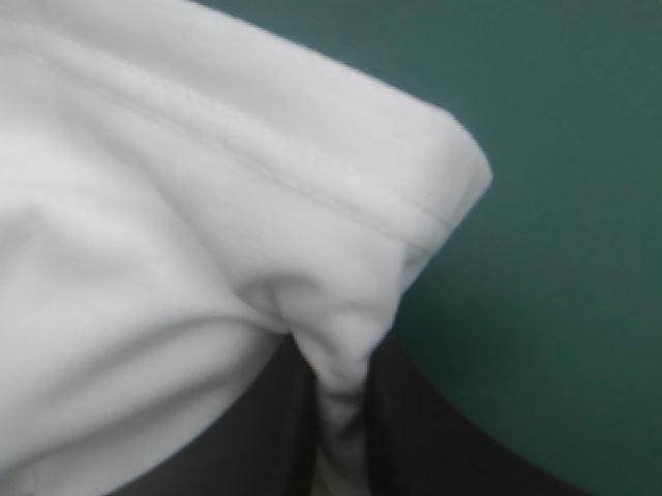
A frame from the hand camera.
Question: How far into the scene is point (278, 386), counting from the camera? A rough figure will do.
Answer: I'd say 9 cm.

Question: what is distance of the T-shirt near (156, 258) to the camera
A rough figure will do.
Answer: About 11 cm.

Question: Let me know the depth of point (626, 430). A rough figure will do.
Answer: Looks like 16 cm.

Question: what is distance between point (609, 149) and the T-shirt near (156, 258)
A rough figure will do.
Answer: 14 cm or so.

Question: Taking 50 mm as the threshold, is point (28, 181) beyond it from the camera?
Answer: yes

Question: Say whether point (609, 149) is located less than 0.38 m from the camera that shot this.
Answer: yes

